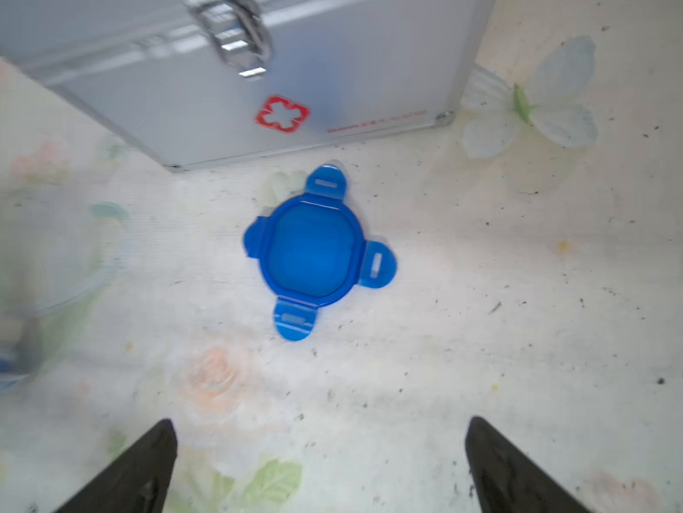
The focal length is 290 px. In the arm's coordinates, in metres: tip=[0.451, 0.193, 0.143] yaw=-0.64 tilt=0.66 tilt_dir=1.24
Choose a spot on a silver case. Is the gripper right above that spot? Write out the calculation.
Silver case: at (361, 59)
Where the gripper would land: (361, 365)
Error right in the picture ≈ 0.011 m
Error up in the picture ≈ 0.171 m
Picture right, in the arm's axes = (cos(yaw), sin(yaw)) = (cos(-0.64), sin(-0.64)) = (0.802, -0.597)
Picture up, in the arm's axes = (-sin(yaw), cos(yaw)) = (0.597, 0.802)
Move = error right × picture right + error up × picture up = 0.011 × (0.802, -0.597) + 0.171 × (0.597, 0.802) = (0.111, 0.131) m
Target = tip + move = (0.451, 0.193) + (0.111, 0.131) = (0.562, 0.324) m
Length of the move = √(0.111² + 0.131²) = 0.172 m
Lined up (within 0.02 m)? 0.172 ≥ 0.02, so no
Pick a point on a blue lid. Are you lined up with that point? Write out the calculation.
Blue lid: at (311, 253)
Where the gripper would land: (361, 365)
Error right in the picture ≈ -0.038 m
Error up in the picture ≈ 0.081 m
Picture right, in the arm's axes = (cos(yaw), sin(yaw)) = (cos(-0.64), sin(-0.64)) = (0.802, -0.597)
Picture up, in the arm's axes = (-sin(yaw), cos(yaw)) = (0.597, 0.802)
Move = error right × picture right + error up × picture up = -0.038 × (0.802, -0.597) + 0.081 × (0.597, 0.802) = (0.018, 0.088) m
Target = tip + move = (0.451, 0.193) + (0.018, 0.088) = (0.469, 0.281) m
Length of the move = √(0.018² + 0.088²) = 0.090 m
Lined up (within 0.02 m)? 0.090 ≥ 0.02, so no
